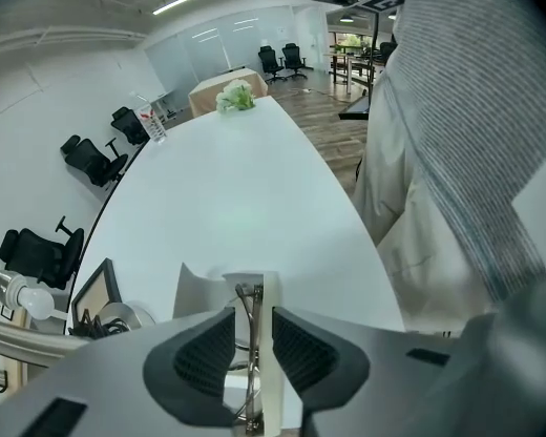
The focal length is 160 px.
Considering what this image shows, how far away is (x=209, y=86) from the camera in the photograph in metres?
1.333

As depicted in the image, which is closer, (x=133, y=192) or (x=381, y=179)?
(x=381, y=179)

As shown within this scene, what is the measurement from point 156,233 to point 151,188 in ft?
0.548

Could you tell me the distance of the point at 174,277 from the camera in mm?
187

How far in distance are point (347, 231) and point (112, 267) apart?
0.403 metres

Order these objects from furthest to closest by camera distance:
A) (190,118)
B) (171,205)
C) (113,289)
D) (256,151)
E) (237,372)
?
1. (190,118)
2. (256,151)
3. (171,205)
4. (113,289)
5. (237,372)

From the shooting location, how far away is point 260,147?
339 millimetres

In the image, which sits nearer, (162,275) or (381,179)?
(162,275)

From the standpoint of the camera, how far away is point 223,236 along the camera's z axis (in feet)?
0.715

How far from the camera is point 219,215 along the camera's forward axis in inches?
9.50

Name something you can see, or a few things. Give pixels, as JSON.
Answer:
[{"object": "open glasses case", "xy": [196, 289]}]

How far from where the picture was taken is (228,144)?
1.237ft

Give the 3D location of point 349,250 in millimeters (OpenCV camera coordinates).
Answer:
(92, 37, 182)

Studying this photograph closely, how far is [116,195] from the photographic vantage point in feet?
1.160

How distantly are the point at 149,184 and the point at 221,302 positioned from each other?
1.228ft

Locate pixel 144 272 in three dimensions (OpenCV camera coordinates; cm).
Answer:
(-20.4, 8.6, 19.6)

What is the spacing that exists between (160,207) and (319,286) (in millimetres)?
322

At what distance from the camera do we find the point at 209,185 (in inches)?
11.47
